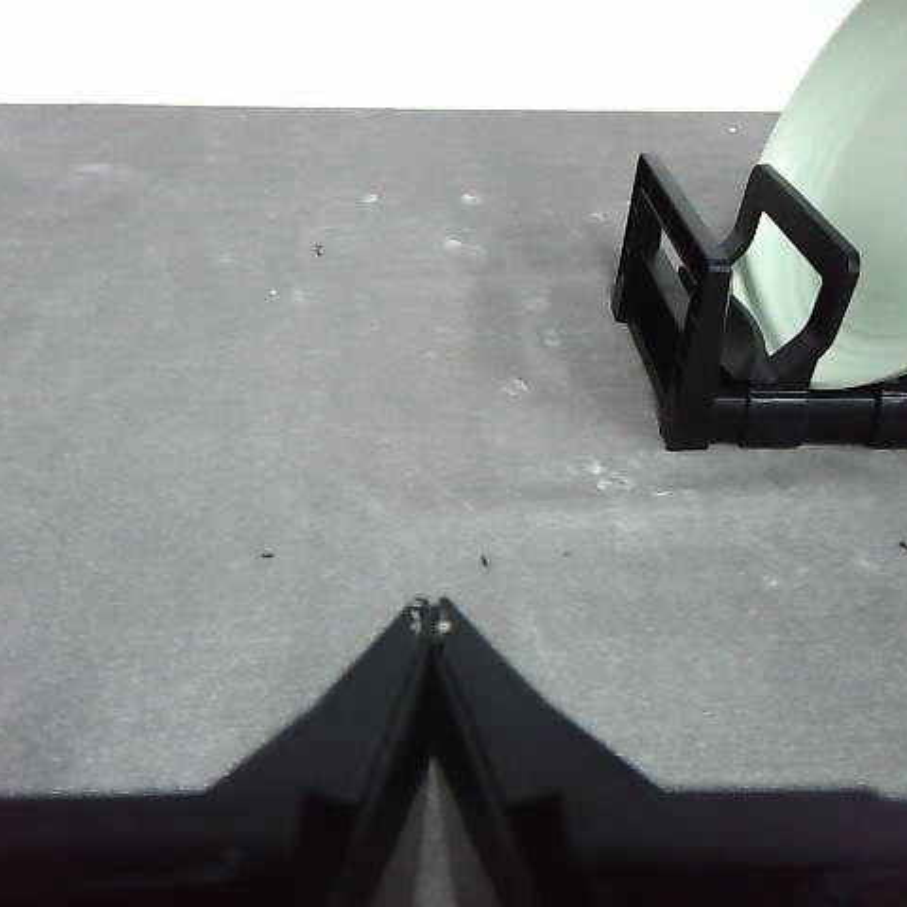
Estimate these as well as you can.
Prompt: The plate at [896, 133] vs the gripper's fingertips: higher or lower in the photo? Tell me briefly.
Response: The plate at [896, 133] is higher in the photo.

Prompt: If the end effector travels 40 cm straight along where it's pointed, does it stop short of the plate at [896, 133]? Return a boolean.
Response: false

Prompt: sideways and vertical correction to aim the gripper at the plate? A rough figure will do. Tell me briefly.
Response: Roughly 20 cm right and 7 cm up.

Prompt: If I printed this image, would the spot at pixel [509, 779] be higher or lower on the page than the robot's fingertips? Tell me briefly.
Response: In the image, the spot at pixel [509, 779] appears lower than the robot's fingertips.

